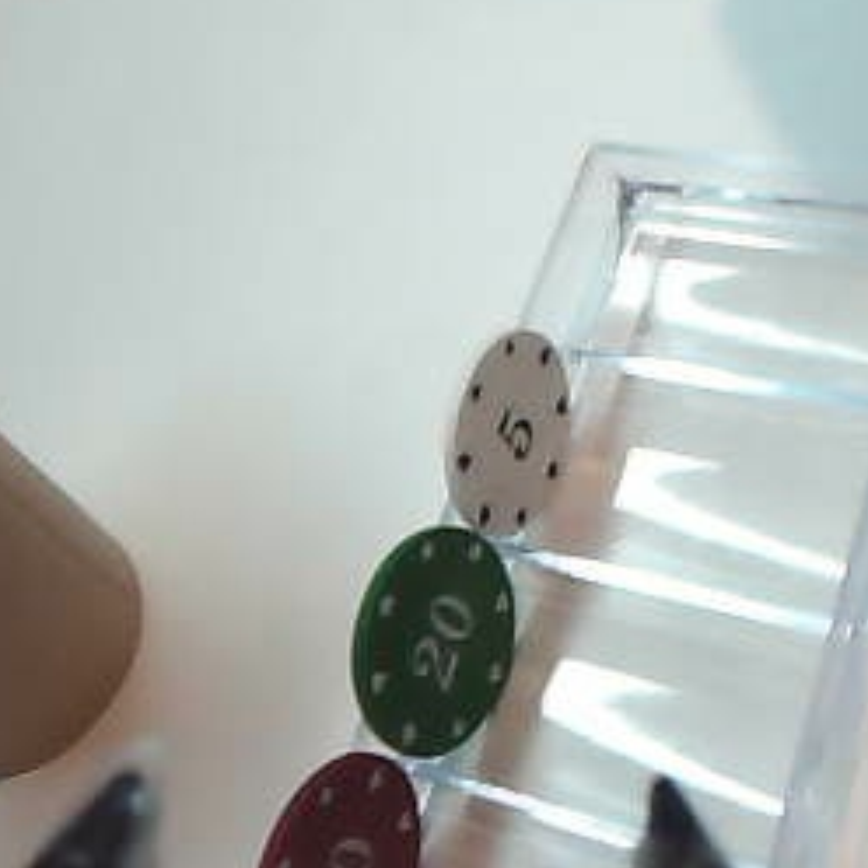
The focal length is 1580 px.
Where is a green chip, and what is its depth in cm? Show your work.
Position in the image: (432, 638)
Opposite edges: (434, 530), (434, 754)
Size in pixels = 754 − 530 = 224 px
Actual size ≈ 3.7 cm
Distance = focal length × actual size ÷ size in pixels = 1580 × 3.7 ÷ 224 = 26.1 cm
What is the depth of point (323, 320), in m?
0.347
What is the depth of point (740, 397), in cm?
30.1
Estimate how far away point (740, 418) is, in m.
0.298
